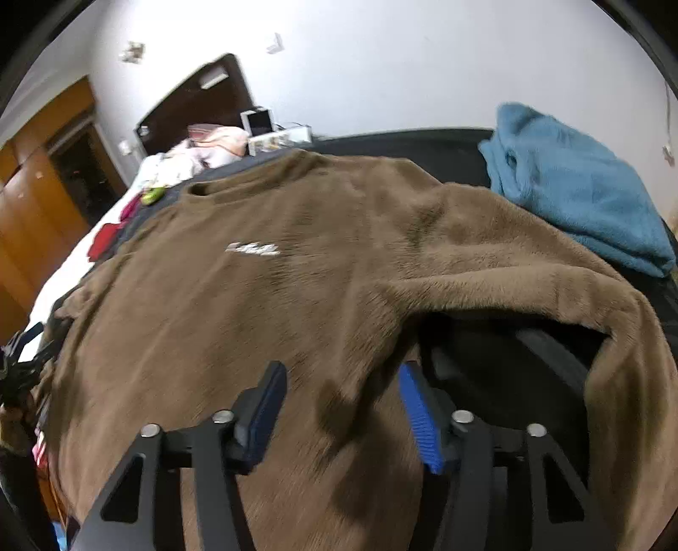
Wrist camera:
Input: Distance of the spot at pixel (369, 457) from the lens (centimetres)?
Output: Approx. 11.3cm
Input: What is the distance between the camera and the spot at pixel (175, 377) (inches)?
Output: Approx. 6.4in
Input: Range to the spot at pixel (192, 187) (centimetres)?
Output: Approx. 37.1cm
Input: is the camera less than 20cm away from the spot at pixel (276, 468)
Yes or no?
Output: Yes
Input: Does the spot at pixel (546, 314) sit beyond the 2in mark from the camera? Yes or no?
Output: Yes
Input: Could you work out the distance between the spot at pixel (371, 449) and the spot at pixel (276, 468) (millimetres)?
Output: Approx. 53mm
